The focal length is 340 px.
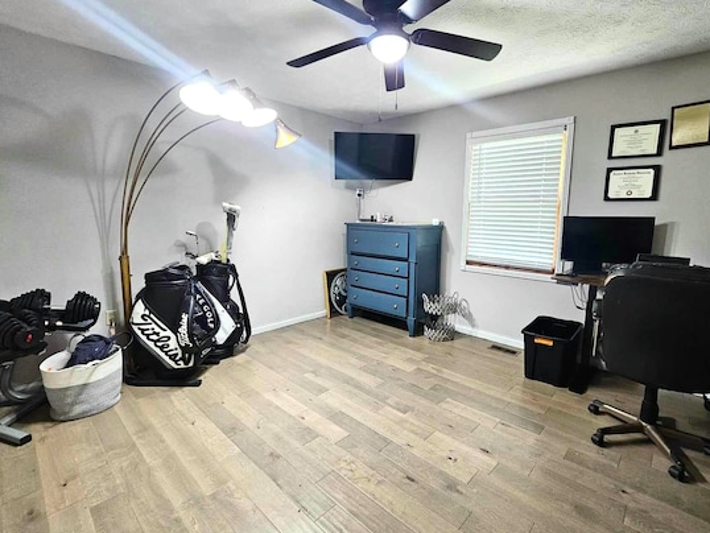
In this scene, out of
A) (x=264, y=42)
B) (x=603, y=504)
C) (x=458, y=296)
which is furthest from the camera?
(x=458, y=296)

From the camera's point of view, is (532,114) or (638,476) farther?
(532,114)

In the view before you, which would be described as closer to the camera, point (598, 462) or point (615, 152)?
point (598, 462)

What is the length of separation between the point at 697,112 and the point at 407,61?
6.52 ft

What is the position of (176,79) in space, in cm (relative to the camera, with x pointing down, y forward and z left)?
(-151, 283, 142)

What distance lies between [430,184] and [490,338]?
1.72m

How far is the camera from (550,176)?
9.19 feet

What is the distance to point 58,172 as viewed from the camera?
2.45m

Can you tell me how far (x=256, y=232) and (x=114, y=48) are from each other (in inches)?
67.3

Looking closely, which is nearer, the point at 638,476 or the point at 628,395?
the point at 638,476

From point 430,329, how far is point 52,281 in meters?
2.97

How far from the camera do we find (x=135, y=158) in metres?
2.73

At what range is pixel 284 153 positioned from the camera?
3597mm

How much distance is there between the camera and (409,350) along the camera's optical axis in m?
3.10

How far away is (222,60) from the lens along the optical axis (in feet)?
8.37

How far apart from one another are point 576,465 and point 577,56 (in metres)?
2.53

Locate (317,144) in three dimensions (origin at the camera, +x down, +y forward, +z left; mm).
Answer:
(-1381, 3852, 402)

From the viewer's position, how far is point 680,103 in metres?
2.14

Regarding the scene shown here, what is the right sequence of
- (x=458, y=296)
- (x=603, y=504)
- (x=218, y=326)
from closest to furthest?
(x=603, y=504) < (x=218, y=326) < (x=458, y=296)

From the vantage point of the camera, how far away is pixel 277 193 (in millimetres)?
3598

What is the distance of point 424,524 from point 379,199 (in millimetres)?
3354

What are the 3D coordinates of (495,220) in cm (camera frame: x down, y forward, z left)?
(-45, 320, -137)

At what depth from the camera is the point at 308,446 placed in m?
1.86
